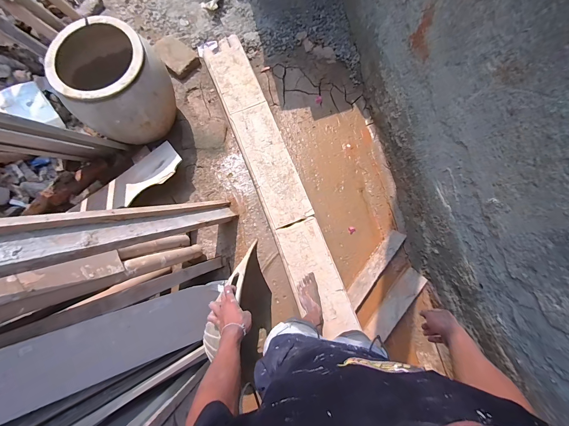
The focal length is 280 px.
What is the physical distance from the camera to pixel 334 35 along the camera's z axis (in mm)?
1857

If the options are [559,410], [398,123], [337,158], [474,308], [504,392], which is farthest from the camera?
[337,158]

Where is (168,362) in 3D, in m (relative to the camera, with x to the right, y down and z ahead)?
(-0.456, 0.589, 1.097)

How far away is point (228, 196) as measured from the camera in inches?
65.73

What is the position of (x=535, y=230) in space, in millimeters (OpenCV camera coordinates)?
(796, 55, 888)

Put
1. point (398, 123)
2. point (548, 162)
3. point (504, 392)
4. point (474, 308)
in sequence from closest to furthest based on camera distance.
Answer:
1. point (504, 392)
2. point (548, 162)
3. point (474, 308)
4. point (398, 123)

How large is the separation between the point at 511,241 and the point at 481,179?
0.802ft

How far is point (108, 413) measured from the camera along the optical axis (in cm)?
86.0

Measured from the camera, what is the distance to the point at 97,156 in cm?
156.5

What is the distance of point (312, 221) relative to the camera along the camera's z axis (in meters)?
1.52

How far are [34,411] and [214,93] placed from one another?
1709 mm

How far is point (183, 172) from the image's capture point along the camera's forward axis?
5.557ft

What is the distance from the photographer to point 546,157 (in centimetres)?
79.8

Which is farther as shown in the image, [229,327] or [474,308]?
[474,308]

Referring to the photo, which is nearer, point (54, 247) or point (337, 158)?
point (54, 247)

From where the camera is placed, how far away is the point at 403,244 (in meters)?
1.60

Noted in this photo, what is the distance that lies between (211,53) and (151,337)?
5.504 ft

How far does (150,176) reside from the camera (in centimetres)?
151.6

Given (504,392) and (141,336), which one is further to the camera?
(141,336)

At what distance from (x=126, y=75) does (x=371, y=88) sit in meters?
1.34

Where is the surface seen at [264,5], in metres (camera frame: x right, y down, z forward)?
(-0.129, -1.347, 1.815)

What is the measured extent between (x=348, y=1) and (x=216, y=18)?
860mm

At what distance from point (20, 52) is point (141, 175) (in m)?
1.02
